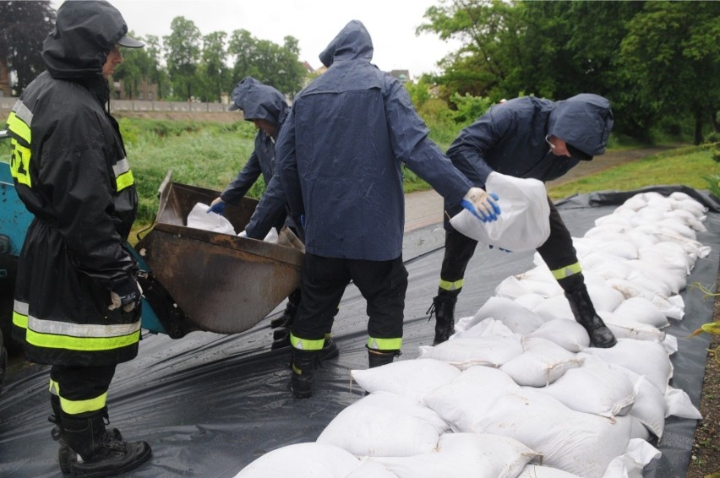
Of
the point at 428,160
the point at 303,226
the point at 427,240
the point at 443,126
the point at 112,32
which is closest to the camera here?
the point at 112,32

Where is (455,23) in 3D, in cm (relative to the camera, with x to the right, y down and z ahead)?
(323, -734, 2019)

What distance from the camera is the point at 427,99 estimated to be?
17062 mm

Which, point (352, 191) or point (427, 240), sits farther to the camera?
point (427, 240)

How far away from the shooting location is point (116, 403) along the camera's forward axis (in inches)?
102

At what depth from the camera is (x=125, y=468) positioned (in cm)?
205

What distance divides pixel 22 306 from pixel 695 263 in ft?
14.3

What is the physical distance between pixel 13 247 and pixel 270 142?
1287mm

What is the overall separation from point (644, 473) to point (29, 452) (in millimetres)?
2175

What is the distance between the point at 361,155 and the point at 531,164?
3.35ft

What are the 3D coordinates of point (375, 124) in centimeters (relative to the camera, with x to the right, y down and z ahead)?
(6, -43, 223)

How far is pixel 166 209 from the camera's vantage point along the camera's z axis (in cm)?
294

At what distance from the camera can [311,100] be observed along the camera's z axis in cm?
229

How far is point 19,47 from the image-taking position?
53.1 feet

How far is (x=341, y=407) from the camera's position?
244cm

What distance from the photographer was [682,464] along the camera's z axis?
6.74 ft

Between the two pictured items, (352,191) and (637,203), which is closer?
(352,191)

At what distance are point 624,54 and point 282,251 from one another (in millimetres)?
14314

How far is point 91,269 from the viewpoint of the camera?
1.86 m

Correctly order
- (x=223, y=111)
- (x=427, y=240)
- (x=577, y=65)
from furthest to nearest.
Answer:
(x=223, y=111) → (x=577, y=65) → (x=427, y=240)

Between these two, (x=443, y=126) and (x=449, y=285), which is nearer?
(x=449, y=285)

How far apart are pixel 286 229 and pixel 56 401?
1251 millimetres

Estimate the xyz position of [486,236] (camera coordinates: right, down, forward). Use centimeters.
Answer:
(52, -1, 244)
